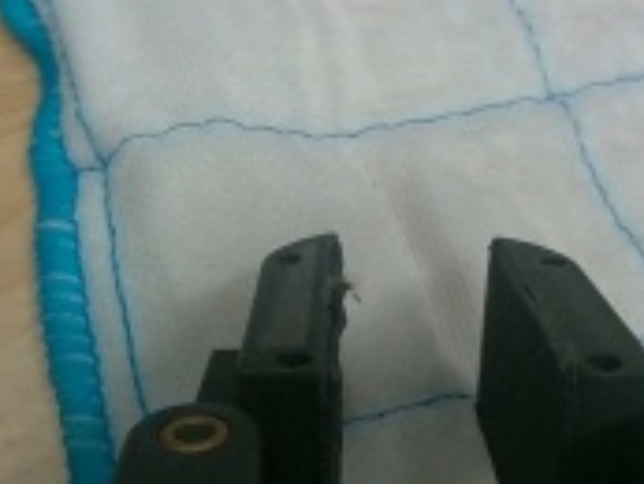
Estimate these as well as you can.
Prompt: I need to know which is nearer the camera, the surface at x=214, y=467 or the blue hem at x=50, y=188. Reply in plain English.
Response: In the comparison between the surface at x=214, y=467 and the blue hem at x=50, y=188, the closer to the camera is the surface at x=214, y=467.

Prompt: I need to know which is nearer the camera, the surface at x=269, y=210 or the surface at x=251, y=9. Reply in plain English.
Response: In the comparison between the surface at x=269, y=210 and the surface at x=251, y=9, the closer to the camera is the surface at x=269, y=210.

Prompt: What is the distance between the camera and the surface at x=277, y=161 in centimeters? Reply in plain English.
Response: The surface at x=277, y=161 lies at roughly 12.7cm from the camera.

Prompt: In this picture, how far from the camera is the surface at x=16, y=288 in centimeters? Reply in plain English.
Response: In this image, the depth of the surface at x=16, y=288 is roughly 11.1cm.

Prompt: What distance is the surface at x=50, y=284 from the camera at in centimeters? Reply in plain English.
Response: The distance from the camera to the surface at x=50, y=284 is 11.2cm.

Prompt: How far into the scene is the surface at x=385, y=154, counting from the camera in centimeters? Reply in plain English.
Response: The range from the camera to the surface at x=385, y=154 is 13.0cm.

